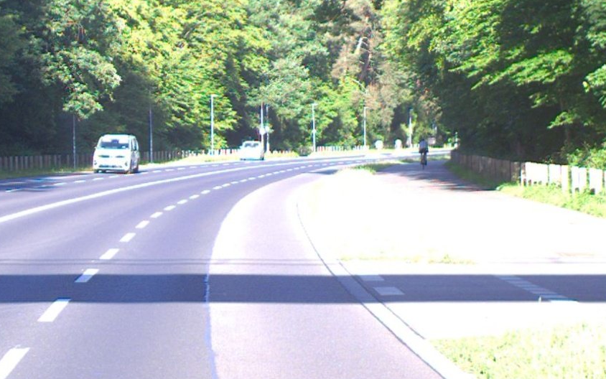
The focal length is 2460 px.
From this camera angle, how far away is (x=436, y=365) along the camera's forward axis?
17.6 metres

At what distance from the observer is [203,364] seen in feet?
56.4

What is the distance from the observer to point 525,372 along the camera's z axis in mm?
16677

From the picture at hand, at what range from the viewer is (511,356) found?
709 inches

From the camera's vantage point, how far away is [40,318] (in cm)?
2146

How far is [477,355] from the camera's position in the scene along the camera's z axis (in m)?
18.3

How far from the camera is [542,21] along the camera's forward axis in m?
64.5

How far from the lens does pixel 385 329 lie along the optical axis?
68.3ft
